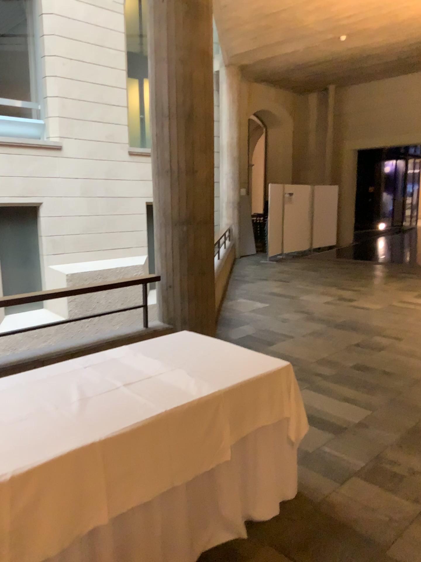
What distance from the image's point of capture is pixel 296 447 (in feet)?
9.32

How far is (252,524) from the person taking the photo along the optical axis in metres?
2.30

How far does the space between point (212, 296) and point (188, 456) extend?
251 centimetres

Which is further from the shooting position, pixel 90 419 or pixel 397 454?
pixel 397 454

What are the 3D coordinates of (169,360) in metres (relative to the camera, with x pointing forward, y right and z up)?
(2.51, -0.22, -0.46)

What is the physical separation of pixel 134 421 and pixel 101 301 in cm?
199

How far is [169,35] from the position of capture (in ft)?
12.0

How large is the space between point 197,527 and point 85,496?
2.18 ft

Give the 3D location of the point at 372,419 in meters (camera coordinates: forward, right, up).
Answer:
(3.36, 1.18, -1.04)

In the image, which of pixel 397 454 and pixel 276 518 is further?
pixel 397 454

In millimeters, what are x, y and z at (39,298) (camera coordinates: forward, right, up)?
(3229, -1182, -165)

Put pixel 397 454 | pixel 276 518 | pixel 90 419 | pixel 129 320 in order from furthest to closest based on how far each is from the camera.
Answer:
1. pixel 129 320
2. pixel 397 454
3. pixel 276 518
4. pixel 90 419

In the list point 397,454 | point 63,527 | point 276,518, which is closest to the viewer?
point 63,527

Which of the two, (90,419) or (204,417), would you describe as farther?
(204,417)

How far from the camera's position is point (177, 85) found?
3713 millimetres

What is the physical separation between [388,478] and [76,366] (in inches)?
72.9

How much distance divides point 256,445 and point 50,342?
6.02 ft

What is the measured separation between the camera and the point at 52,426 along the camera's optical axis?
1763 mm

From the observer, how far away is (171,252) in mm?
3934

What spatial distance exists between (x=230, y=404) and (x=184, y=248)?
1993mm

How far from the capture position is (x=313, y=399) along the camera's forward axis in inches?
146

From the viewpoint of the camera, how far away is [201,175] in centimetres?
381

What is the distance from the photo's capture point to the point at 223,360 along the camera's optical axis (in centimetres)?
249
